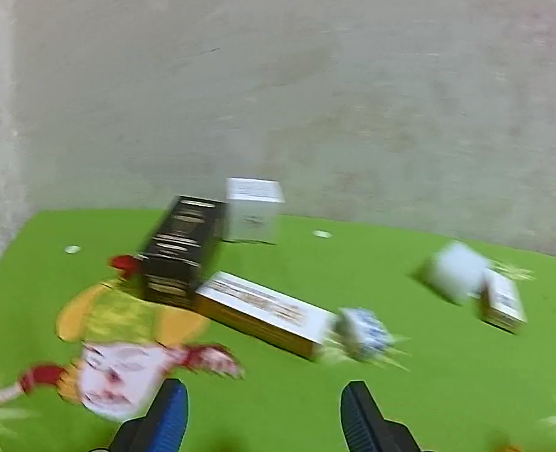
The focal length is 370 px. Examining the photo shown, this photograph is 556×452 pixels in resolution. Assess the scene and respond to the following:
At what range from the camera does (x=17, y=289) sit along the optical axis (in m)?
0.216

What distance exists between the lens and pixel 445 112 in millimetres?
330

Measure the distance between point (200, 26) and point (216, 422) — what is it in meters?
0.280

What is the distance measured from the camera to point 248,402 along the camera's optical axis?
6.94 inches

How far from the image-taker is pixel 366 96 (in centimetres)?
31.6

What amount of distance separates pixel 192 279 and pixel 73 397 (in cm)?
9.8

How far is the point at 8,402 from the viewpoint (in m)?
0.141

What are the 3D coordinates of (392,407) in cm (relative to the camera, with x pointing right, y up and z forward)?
(6.7, -10.0, 18.6)

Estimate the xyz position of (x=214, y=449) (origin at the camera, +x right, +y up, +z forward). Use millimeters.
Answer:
(-29, -103, 148)

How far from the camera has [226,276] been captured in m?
0.241

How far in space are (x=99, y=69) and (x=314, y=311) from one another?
0.836 ft

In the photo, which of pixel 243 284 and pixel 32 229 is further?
pixel 32 229

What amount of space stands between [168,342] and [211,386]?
40 millimetres

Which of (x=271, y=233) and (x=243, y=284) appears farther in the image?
(x=271, y=233)

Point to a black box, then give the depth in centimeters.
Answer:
(181, 250), 22.0 centimeters

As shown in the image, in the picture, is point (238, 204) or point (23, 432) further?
point (238, 204)

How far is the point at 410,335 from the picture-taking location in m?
0.241

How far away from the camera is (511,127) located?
344mm
